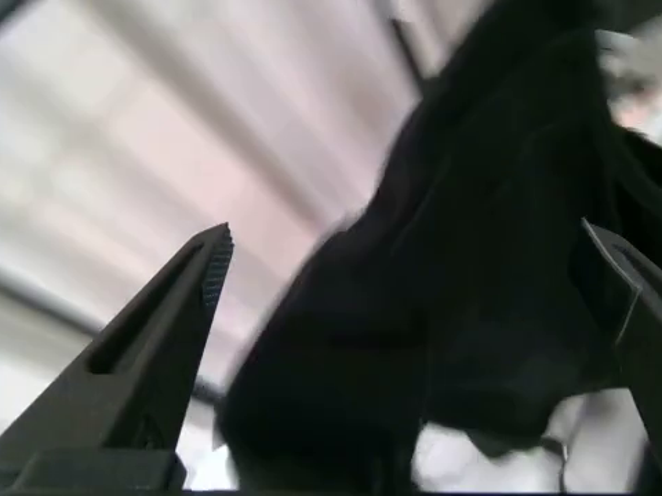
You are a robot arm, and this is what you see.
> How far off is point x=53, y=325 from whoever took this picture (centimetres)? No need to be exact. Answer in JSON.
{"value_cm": 95}
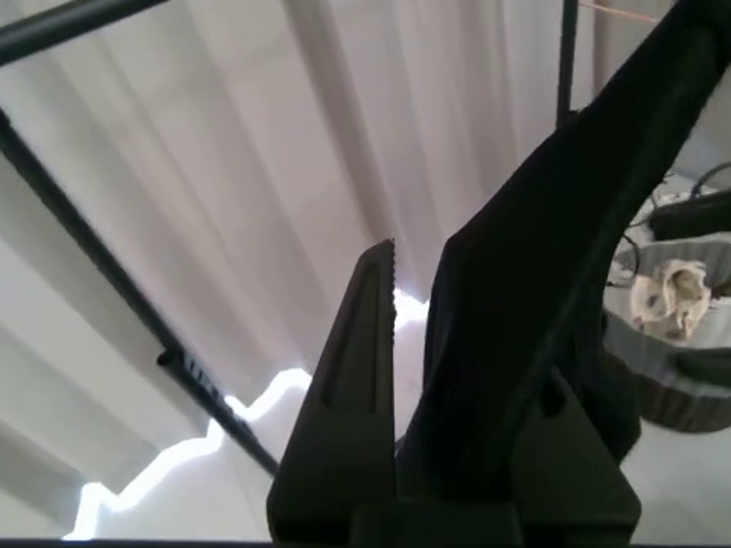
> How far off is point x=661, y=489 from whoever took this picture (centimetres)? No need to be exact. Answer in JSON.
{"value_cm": 103}
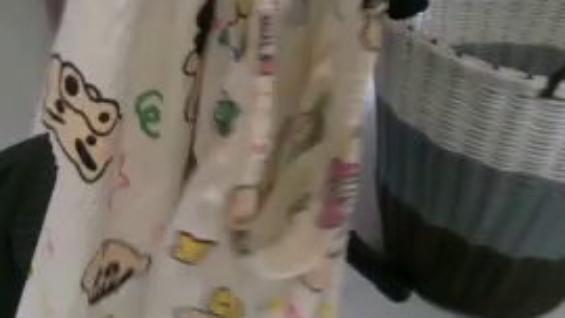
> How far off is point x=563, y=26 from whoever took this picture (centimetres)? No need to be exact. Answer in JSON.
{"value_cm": 104}
